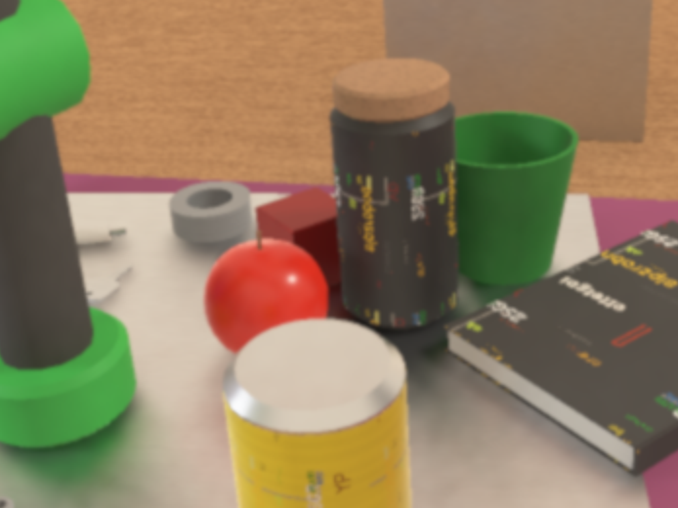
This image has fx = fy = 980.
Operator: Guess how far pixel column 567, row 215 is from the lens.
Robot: 64.9cm
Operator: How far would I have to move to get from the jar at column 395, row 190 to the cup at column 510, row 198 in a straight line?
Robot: 7.8cm
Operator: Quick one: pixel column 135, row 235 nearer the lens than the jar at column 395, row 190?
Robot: no
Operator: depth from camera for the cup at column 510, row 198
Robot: 54.1cm
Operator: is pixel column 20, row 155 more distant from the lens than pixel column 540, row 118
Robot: no
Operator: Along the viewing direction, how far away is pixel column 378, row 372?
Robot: 28.1cm
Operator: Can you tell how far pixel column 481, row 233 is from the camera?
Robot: 56.0cm
